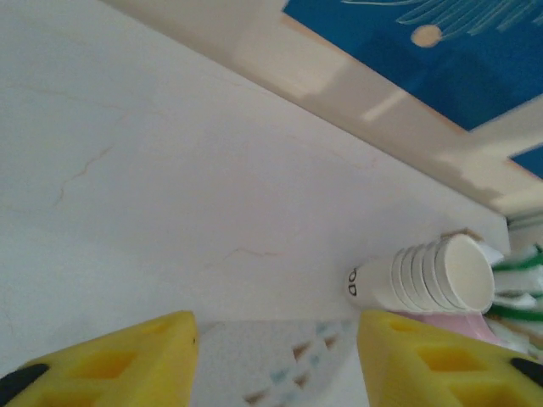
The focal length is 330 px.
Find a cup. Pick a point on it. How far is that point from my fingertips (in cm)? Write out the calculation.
Where the fingertips would meet: pixel (277, 327), depth ≈ 9.4 cm
Cup: pixel (464, 275), depth ≈ 38.2 cm
Ahead = object depth - fingertip depth = 38.2 - 9.4 = 28.8 cm
Right of the fingertips ≈ 22.1 cm
Down from the fingertips ≈ 4.9 cm
Straight-line distance = sqrt(ahead^2 + right^2 + down^2) = sqrt(28.8^2 + 22.1^2 + 4.9^2) = 36.6 cm
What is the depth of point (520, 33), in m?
0.443
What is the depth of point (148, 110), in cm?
45.7
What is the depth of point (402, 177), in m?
0.690
